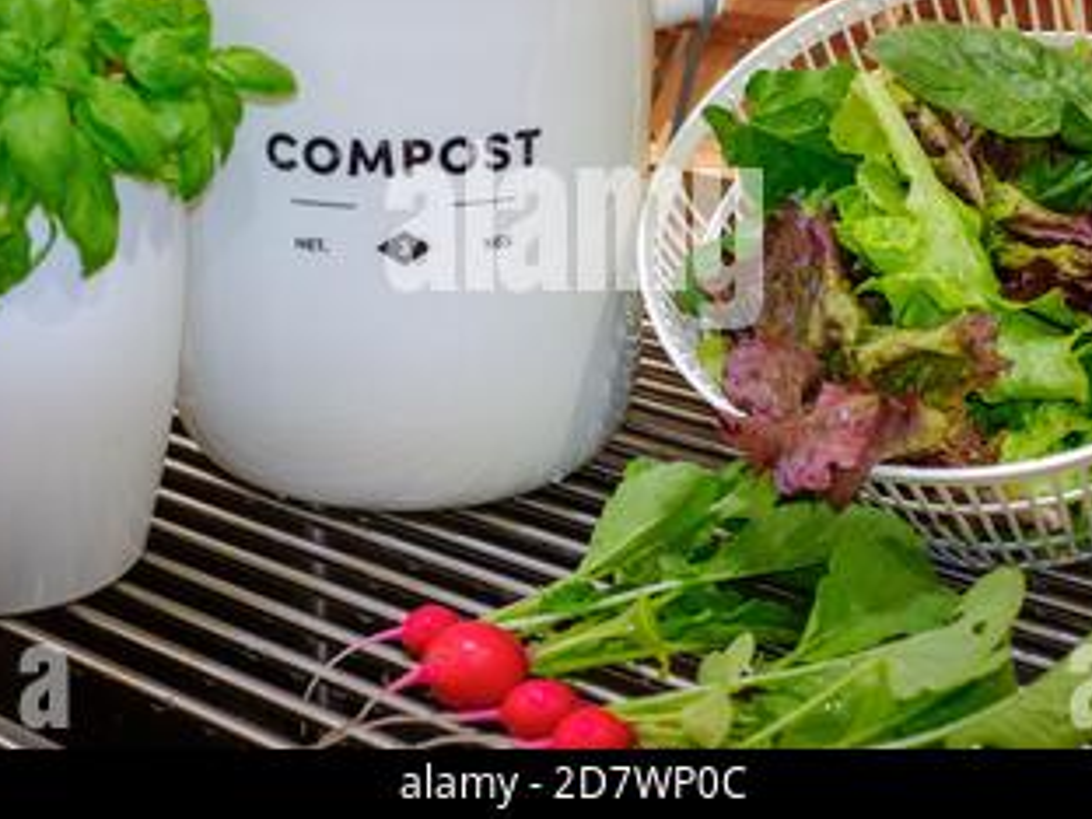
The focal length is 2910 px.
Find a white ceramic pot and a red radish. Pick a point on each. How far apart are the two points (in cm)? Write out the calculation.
White ceramic pot: pixel (442, 99), depth: about 90.5 cm
Red radish: pixel (470, 666), depth: about 84.5 cm
Gap across the image: about 16.9 cm
Depth gap = 90.5 - 84.5 = 6.0 cm
Total distance = sqrt(gap across the image^2 + depth gap^2) = sqrt(16.9^2 + 6.0^2) = 17.9 cm
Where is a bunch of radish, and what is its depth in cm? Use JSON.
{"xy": [498, 684], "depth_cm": 84.8}
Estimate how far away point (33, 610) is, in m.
0.913
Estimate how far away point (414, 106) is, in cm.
90.4
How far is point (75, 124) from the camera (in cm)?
82.6
